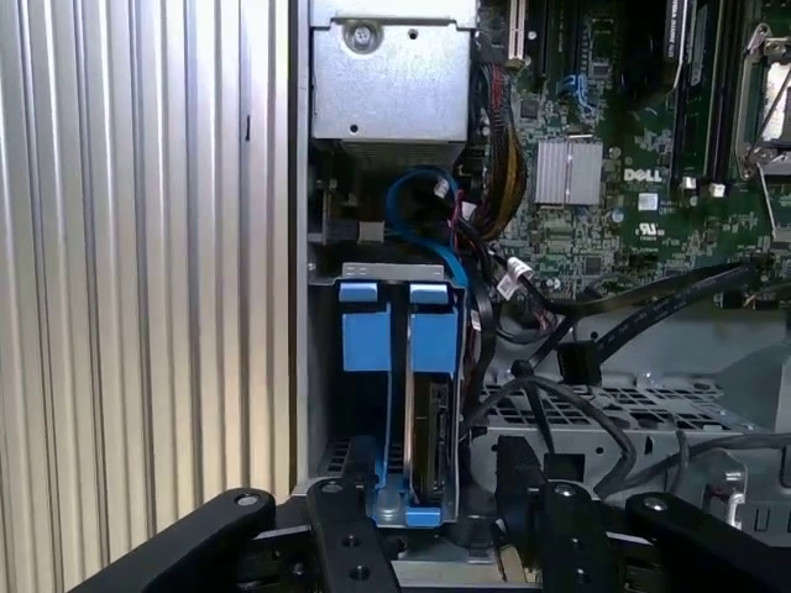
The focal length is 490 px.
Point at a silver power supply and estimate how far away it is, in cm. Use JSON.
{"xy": [389, 87], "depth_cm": 19.3}
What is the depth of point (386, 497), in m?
0.244
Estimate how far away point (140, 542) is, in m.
0.391
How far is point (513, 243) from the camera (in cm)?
34.3
